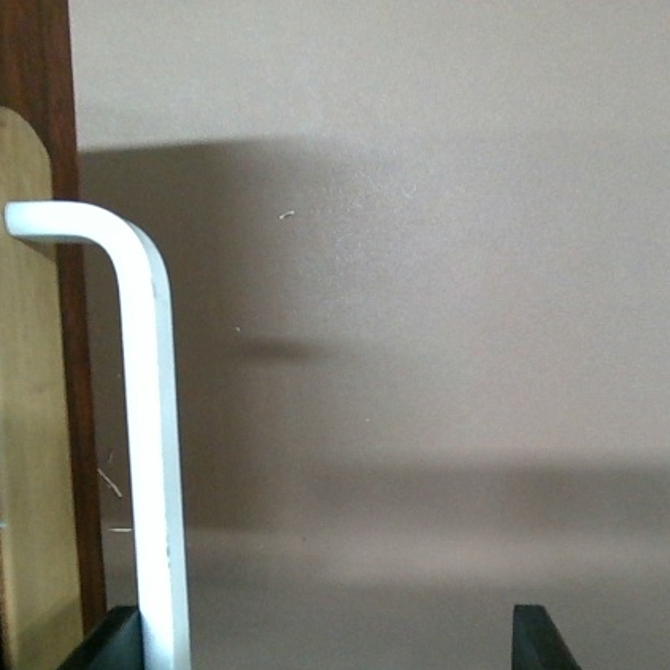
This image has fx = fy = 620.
### Are my finger tips less than 3 inches off from the handle? Write 1 for yes and 0 for no.
0

